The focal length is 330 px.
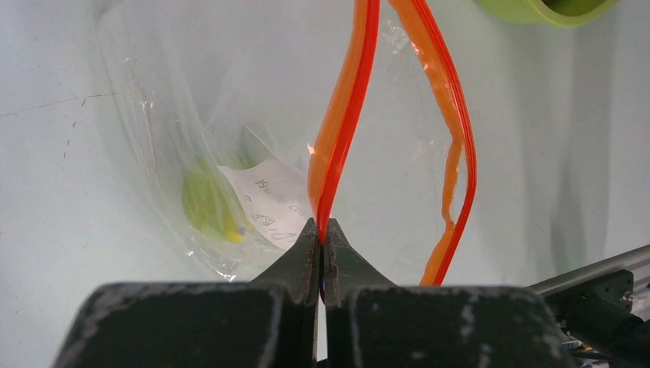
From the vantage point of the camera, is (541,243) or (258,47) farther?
(541,243)

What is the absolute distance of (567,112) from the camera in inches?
15.53

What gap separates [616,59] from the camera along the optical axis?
0.400 m

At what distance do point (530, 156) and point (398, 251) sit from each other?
0.198 metres

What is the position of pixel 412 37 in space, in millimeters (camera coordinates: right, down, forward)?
(84, -145, 325)

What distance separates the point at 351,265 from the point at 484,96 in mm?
336

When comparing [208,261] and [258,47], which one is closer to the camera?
[258,47]

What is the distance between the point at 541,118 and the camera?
0.386 m

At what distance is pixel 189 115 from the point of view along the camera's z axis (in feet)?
0.930

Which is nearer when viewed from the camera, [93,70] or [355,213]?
[93,70]

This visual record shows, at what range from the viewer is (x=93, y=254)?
0.282 metres

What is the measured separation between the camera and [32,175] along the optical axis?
260 mm

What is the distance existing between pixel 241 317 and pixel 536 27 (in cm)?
44.8

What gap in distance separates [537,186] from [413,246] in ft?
0.585

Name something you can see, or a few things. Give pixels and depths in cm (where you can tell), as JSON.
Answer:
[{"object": "white paper slip", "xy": [268, 204], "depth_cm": 31.6}, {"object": "green pear", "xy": [203, 204], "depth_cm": 30.0}, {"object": "zipper", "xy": [344, 115]}, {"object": "zip-top bag", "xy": [169, 100], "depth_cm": 27.7}]

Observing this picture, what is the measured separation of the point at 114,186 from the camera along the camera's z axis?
0.909 ft

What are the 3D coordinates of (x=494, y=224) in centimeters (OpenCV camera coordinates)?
(20.0, 4.8, 39.5)

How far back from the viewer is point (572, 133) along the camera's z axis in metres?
0.402
